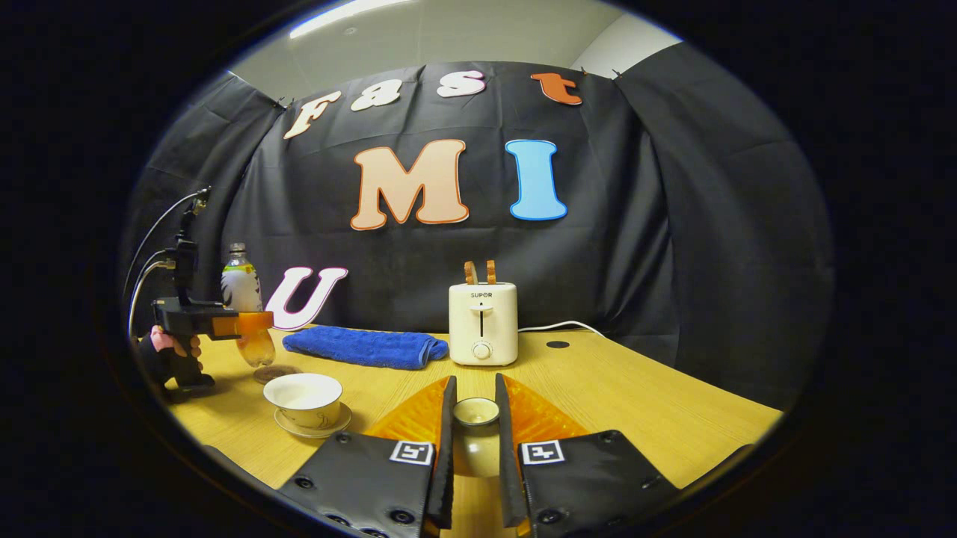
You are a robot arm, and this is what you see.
The blue towel near 386,350 appears at a camera distance of 46 cm.
In reality, the white toaster near 483,303 is 13 cm wide.
As far as I can tell, the white toaster near 483,303 is 43 cm from the camera.
